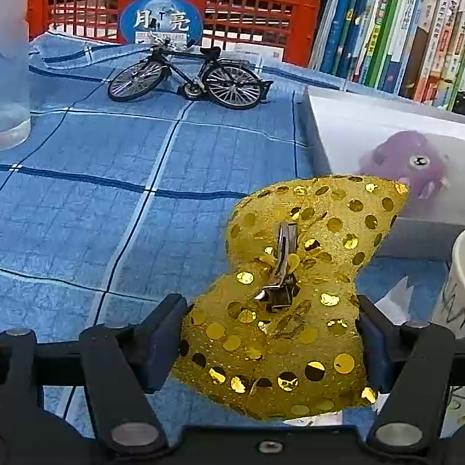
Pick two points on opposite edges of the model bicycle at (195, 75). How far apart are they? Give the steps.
Real size ≈ 15.8 cm
Opposite edges: (122, 70), (262, 80)
Apparent size = sqrt((262 - 122)^2 + (80 - 70)^2) = 140 px
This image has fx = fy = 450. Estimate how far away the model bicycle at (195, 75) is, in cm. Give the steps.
Distance from the camera = focal length * real size / apparent size = 450 * 15.8 / 140 = 50.8 cm
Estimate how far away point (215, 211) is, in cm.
30.6
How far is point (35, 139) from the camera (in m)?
0.34
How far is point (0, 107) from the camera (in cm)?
32.0
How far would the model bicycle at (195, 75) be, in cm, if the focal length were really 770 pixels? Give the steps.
Distance from the camera = focal length * real size / apparent size = 770 * 15.8 / 140 = 86.9 cm
